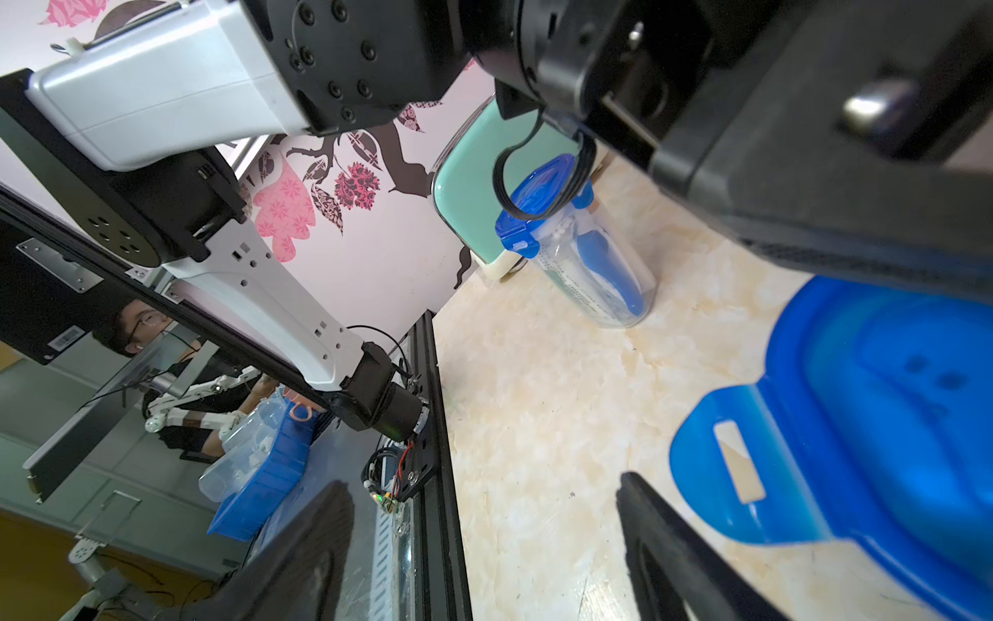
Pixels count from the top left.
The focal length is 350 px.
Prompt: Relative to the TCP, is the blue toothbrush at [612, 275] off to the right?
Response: yes

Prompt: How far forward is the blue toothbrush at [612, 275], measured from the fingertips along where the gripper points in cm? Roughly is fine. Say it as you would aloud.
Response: twenty-two centimetres

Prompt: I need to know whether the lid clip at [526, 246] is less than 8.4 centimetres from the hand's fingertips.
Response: no

